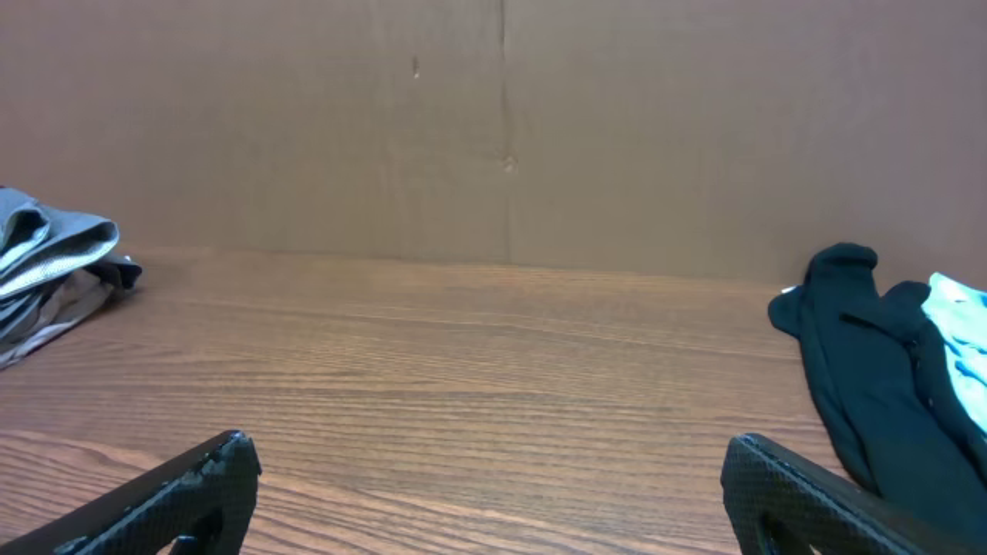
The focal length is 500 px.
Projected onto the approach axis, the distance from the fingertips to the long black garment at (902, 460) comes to 163 millimeters.
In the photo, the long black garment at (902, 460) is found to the right of the gripper.
